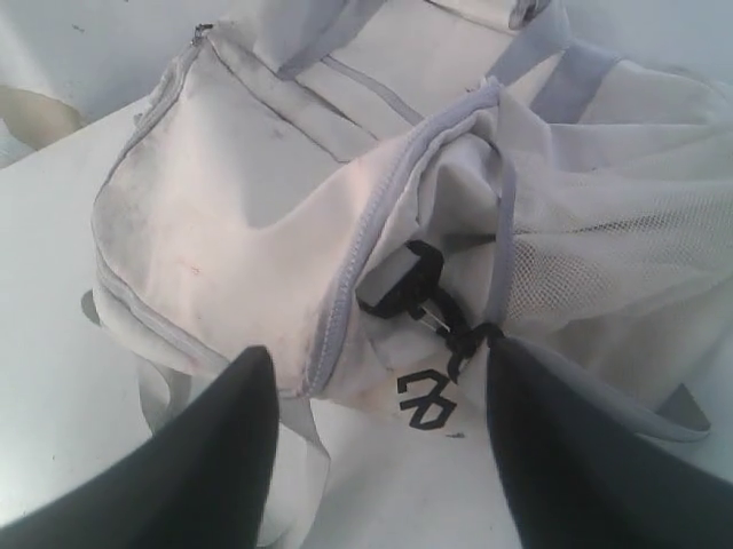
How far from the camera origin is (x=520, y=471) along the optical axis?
0.322ft

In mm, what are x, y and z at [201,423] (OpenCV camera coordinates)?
(-25, 27, 87)

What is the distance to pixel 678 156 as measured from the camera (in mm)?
306

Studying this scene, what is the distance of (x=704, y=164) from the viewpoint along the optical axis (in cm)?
30.1

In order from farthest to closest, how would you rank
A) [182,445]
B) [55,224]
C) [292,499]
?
1. [55,224]
2. [292,499]
3. [182,445]

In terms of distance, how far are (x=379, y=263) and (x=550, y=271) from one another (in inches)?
3.22

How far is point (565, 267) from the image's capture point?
0.892 ft

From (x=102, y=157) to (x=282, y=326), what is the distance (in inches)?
20.81

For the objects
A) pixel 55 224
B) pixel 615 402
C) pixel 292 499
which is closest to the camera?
pixel 615 402

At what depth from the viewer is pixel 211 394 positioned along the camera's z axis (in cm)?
9.7

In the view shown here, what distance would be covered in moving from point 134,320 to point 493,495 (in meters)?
0.272

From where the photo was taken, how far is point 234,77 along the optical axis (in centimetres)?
47.6

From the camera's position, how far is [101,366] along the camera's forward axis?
0.540m

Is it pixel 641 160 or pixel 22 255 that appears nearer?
pixel 641 160

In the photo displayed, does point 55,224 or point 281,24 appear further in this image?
point 55,224

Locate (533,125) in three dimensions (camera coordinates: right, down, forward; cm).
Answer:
(8.9, -6.6, 30.0)

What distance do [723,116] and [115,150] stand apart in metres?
0.641

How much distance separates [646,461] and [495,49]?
420 mm

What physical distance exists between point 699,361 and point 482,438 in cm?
12.8

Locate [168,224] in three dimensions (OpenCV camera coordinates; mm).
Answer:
(-139, -18, 403)

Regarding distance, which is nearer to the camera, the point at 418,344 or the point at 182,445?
the point at 182,445

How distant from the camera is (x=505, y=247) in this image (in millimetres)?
269

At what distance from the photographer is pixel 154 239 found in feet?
1.389
